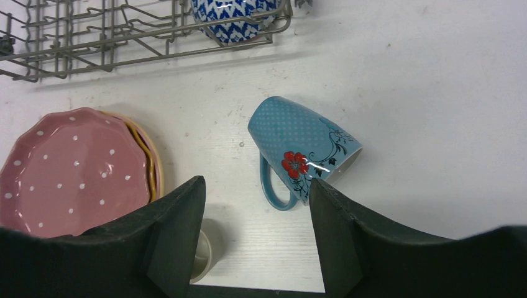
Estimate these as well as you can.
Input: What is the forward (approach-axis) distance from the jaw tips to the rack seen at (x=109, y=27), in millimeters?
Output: Close to 313 mm.
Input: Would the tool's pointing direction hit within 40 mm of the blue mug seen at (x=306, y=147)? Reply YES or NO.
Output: NO.
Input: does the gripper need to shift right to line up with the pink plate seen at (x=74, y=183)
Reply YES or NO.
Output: NO.
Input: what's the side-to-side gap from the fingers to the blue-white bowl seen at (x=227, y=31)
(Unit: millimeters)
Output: Maybe 37 mm left.
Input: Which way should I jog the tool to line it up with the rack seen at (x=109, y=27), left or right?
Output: My answer: left.
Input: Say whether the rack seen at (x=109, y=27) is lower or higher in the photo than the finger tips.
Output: In the photo, the rack seen at (x=109, y=27) appears higher than the finger tips.
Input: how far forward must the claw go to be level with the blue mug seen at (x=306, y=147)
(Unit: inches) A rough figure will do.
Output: 3 in.
